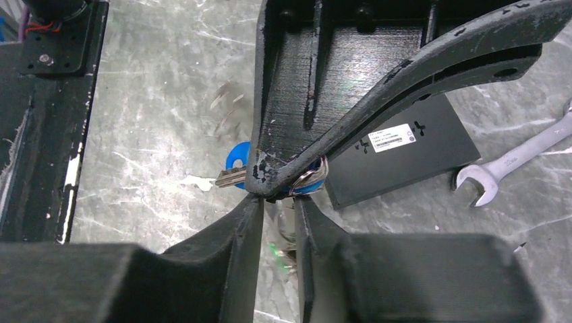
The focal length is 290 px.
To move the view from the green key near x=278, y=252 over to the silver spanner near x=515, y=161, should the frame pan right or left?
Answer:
right
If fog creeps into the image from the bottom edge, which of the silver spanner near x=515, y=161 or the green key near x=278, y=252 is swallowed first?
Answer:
the green key
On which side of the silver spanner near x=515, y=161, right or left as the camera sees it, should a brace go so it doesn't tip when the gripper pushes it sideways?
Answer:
right
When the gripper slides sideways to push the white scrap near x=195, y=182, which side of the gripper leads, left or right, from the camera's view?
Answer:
left
